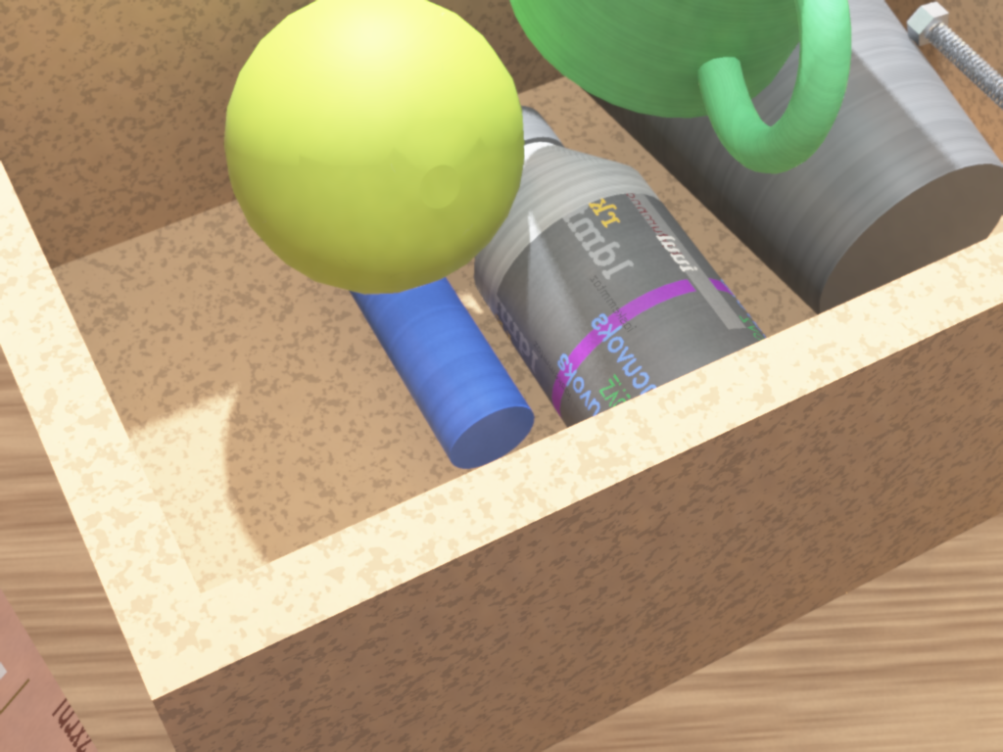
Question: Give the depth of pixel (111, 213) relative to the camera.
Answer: about 0.412 m

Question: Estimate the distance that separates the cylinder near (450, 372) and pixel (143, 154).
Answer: about 0.107 m

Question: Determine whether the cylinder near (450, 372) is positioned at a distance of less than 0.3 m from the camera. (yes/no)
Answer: no

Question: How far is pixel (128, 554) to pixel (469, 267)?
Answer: about 0.199 m

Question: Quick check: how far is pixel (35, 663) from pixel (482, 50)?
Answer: about 0.204 m

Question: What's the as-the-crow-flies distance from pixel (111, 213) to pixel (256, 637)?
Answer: about 0.213 m

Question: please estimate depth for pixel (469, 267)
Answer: about 0.420 m

